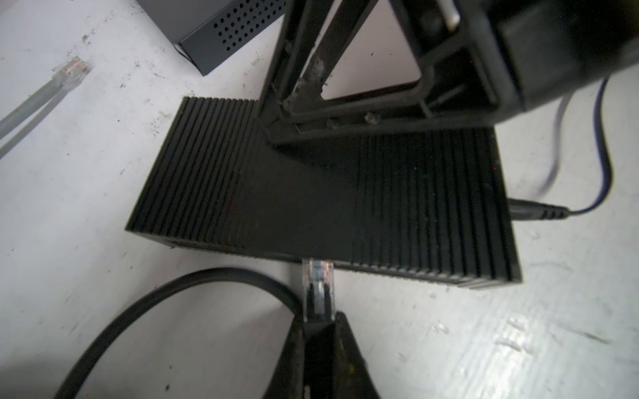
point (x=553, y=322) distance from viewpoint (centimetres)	8.7
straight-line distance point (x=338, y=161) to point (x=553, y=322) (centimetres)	10.2
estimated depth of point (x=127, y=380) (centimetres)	9.9
